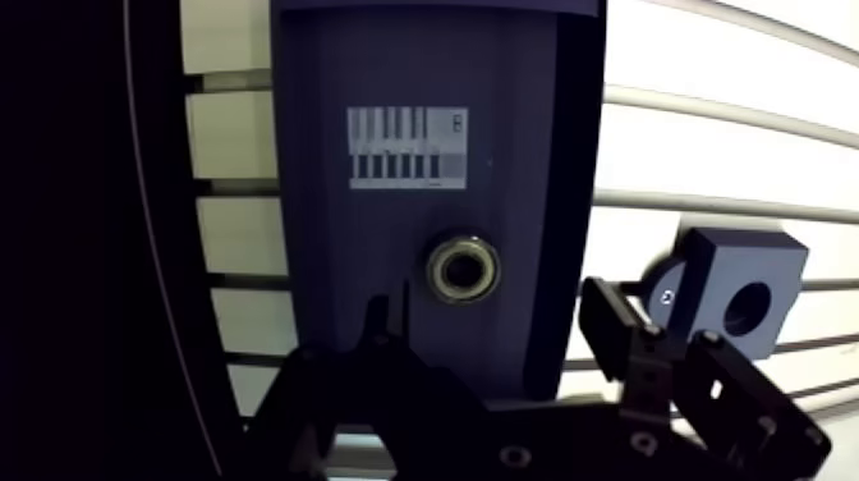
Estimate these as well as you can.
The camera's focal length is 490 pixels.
1. Can I get the width of the white striped label at 407,140? In cm, please.
3.5 cm.
2. Give me the depth of the white striped label at 407,140. In cm, please.
20.2 cm.
3. How far does the white striped label at 407,140 extend at its longest? In cm, please.
5.0 cm.
